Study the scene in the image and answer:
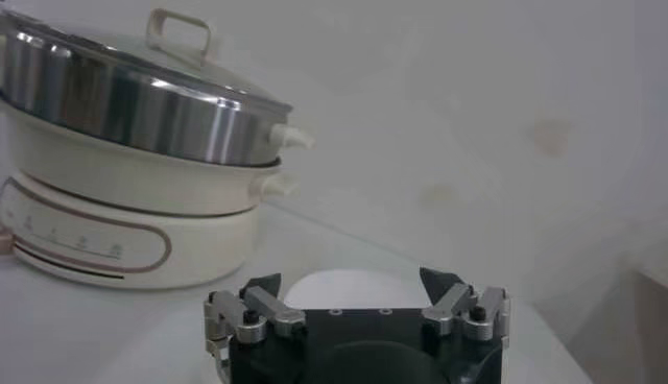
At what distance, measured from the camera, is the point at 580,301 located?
67.7cm

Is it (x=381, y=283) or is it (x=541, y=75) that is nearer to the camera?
(x=381, y=283)

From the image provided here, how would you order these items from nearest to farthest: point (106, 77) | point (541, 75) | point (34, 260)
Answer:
point (106, 77) < point (34, 260) < point (541, 75)

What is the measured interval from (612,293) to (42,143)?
905 millimetres

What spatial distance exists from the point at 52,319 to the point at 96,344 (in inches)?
1.88

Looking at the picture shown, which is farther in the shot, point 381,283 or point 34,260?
point 381,283

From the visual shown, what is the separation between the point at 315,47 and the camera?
2.288 ft

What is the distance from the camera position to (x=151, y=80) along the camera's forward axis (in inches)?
11.40

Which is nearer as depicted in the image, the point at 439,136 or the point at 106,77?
the point at 106,77

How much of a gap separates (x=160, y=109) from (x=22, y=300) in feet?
0.668

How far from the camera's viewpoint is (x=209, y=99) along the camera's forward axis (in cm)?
31.6

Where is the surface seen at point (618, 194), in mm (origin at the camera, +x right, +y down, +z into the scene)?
(523, -7, 631)

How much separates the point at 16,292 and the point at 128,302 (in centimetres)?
8.8

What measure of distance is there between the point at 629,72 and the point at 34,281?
0.892 meters

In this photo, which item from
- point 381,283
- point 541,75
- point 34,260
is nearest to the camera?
point 34,260

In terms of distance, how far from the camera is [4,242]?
31.1 cm

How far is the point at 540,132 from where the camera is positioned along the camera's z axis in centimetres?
63.8

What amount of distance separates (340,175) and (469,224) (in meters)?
0.279

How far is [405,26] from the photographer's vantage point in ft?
2.155

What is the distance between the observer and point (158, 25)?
401mm

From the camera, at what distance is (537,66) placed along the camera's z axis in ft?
2.035

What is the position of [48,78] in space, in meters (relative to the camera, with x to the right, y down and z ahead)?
(-0.237, -0.098, 0.280)

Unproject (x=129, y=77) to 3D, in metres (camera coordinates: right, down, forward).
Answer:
(-0.172, -0.100, 0.284)
